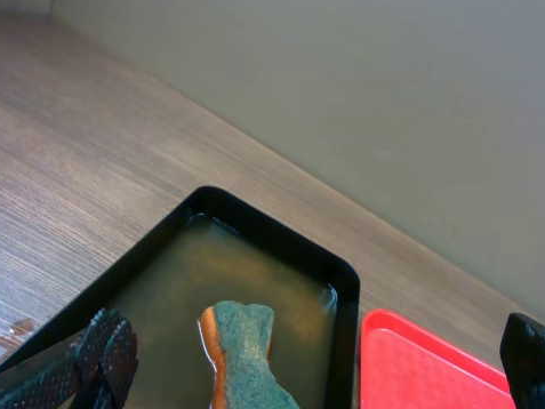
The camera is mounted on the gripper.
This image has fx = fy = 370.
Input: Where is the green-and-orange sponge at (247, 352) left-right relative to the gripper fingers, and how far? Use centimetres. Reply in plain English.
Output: To line the gripper up with the green-and-orange sponge at (247, 352), it needs to move 4.7 cm to the left.
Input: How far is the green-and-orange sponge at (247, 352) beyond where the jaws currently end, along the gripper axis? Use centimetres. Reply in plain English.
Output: The approach-axis offset between the TCP and the green-and-orange sponge at (247, 352) is 11.0 cm.
